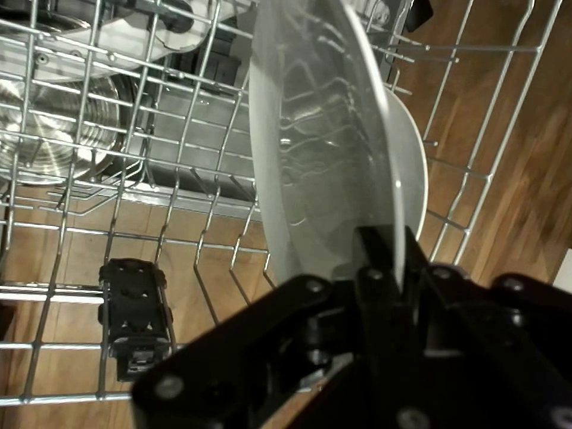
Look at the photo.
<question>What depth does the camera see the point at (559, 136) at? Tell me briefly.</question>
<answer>From the viewpoint of this photo, the point at (559, 136) is 55.2 in away.</answer>
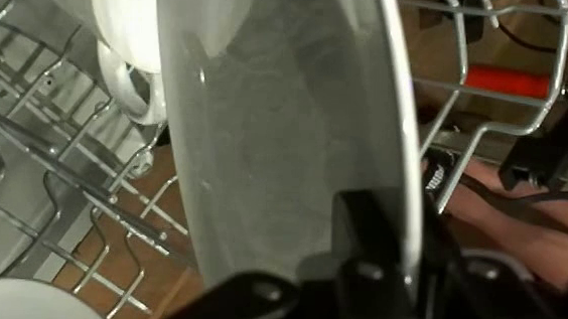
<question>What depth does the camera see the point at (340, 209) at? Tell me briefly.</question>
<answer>From the viewpoint of this photo, the point at (340, 209) is 6.4 in away.</answer>
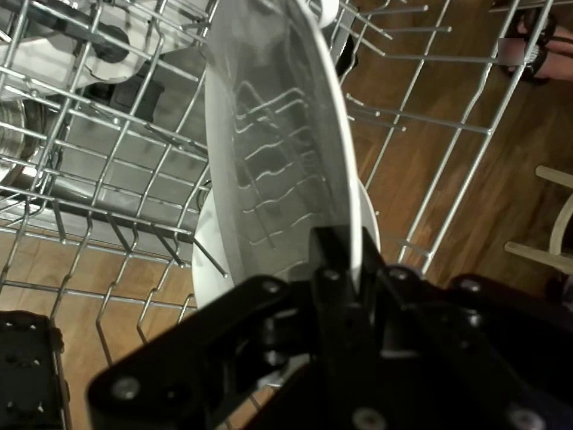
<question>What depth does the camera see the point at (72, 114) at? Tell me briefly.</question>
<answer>From the viewpoint of this photo, the point at (72, 114) is 13.0 in away.</answer>
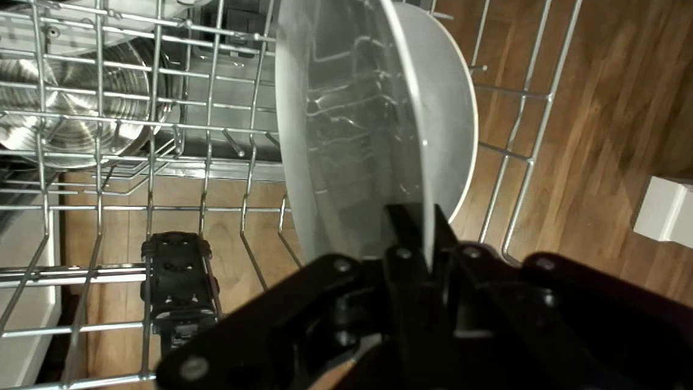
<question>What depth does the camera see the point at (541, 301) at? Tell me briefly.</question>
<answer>From the viewpoint of this photo, the point at (541, 301) is 3.9 in away.</answer>
